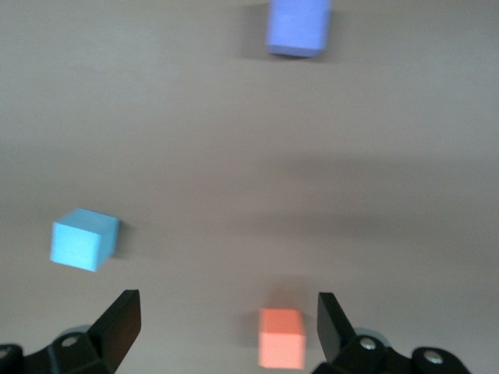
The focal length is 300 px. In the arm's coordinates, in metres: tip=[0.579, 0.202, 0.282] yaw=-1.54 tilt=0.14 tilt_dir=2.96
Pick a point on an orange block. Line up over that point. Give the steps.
Orange block: at (281, 344)
Spot straight below the gripper: (247, 180)
Offset right in the image ≈ 0.049 m
Offset up in the image ≈ -0.241 m
Image right, in the arm's axes = (cos(yaw), sin(yaw)) = (cos(-1.54), sin(-1.54)) = (0.031, -1.000)
Image up, in the arm's axes = (-sin(yaw), cos(yaw)) = (1.000, 0.031)
Move = offset right * image right + offset up * image up = 0.049 * (0.031, -1.000) + (-0.241) * (1.000, 0.031) = (-0.239, -0.056) m
New position = tip + move = (0.579, 0.202) + (-0.239, -0.056) = (0.340, 0.146) m
Length of the move = sqrt((-0.239)^2 + (-0.056)^2) = 0.245 m
Lined up to begin with (within 0.02 m)? 0.245 >= 0.02, so no
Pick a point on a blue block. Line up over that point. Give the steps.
Blue block: at (86, 234)
Spot straight below the gripper: (247, 180)
Offset right in the image ≈ -0.219 m
Offset up in the image ≈ -0.060 m
Image right, in the arm's axes = (cos(yaw), sin(yaw)) = (cos(-1.54), sin(-1.54)) = (0.031, -1.000)
Image up, in the arm's axes = (-sin(yaw), cos(yaw)) = (1.000, 0.031)
Move = offset right * image right + offset up * image up = -0.219 * (0.031, -1.000) + (-0.060) * (1.000, 0.031) = (-0.067, 0.217) m
New position = tip + move = (0.579, 0.202) + (-0.067, 0.217) = (0.512, 0.419) m
Length of the move = sqrt((-0.067)^2 + 0.217^2) = 0.227 m
Lined up to begin with (within 0.02 m)? 0.227 >= 0.02, so no
